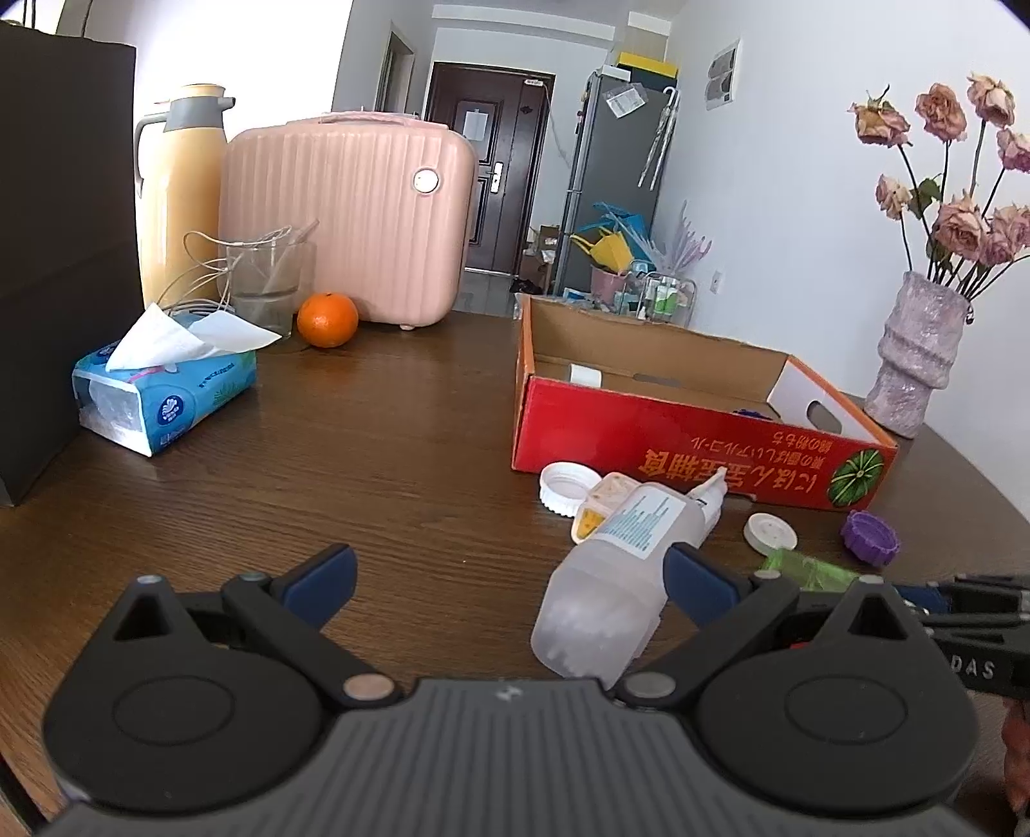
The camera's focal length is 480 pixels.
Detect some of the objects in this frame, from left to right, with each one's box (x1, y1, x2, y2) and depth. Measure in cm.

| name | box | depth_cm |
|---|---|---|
| blue tissue pack | [72, 343, 256, 456] | 24.6 |
| yellow thermos jug | [134, 84, 236, 305] | 43.6 |
| pink suitcase | [220, 112, 477, 327] | 45.5 |
| clear glass cup | [220, 240, 316, 338] | 45.0 |
| orange fruit | [297, 293, 359, 348] | 44.5 |
| red cardboard box | [512, 296, 897, 509] | 29.7 |
| translucent plastic bottle | [531, 469, 727, 689] | 16.3 |
| white bottle cap | [539, 462, 601, 518] | 29.8 |
| gray refrigerator | [551, 72, 670, 295] | 263.8 |
| white bottle cap | [688, 467, 728, 538] | 28.8 |
| white bottle cap | [744, 513, 798, 557] | 28.9 |
| purple bottle cap | [841, 511, 901, 567] | 28.3 |

